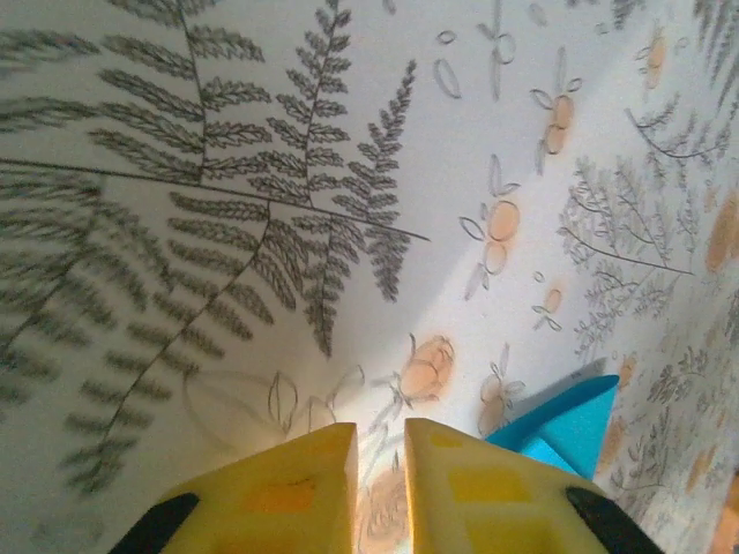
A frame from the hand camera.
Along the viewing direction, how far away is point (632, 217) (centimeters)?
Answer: 17.2 cm
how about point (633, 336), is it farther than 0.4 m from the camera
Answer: no
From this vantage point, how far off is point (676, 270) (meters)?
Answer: 0.219 m
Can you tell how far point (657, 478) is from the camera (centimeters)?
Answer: 29.1 cm
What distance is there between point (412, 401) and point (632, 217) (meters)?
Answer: 0.120 m
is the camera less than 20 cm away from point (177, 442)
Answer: yes
